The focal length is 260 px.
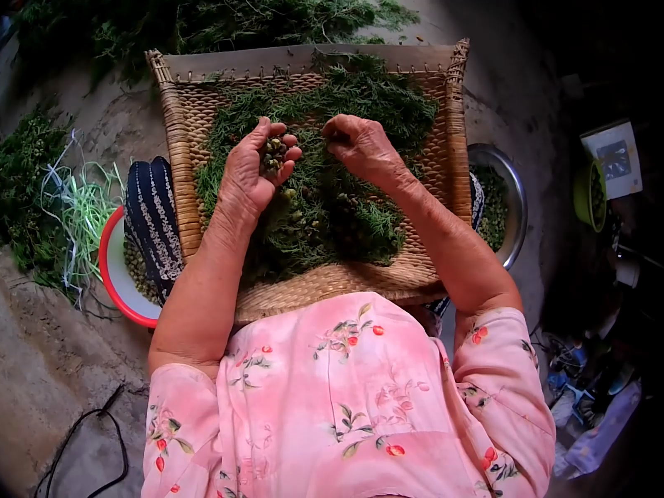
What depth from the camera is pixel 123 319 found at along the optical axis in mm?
653

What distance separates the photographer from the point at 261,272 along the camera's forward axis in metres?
0.380

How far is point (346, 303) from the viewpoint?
11.96 inches

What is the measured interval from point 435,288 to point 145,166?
43.5 cm

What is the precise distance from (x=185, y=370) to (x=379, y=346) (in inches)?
7.99

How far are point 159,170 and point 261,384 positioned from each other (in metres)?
0.285

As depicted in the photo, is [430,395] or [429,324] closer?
[430,395]

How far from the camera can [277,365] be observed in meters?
0.235

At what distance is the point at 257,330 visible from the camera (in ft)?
0.904

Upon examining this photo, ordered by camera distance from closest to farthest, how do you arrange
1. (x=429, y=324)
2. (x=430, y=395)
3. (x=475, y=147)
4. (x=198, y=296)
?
(x=430, y=395), (x=198, y=296), (x=429, y=324), (x=475, y=147)

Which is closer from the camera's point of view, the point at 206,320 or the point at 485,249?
the point at 206,320

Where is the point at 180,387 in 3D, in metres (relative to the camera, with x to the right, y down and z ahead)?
(-0.140, 0.132, 0.183)

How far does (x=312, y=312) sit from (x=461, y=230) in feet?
0.653

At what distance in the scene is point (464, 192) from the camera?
0.324m

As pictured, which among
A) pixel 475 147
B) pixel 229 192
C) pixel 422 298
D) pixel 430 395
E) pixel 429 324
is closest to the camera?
pixel 430 395

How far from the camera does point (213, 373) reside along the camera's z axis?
0.235 metres

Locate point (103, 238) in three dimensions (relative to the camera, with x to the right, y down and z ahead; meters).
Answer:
(-0.658, -0.029, 0.518)

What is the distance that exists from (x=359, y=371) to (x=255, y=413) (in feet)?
0.360

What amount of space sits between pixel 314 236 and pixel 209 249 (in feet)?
0.554

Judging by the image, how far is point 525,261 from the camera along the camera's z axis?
3.136 ft

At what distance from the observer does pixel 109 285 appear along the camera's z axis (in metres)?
0.520

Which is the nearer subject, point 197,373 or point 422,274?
point 197,373

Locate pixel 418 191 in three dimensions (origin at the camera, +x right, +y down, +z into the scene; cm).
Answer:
(10.1, -6.6, 27.9)
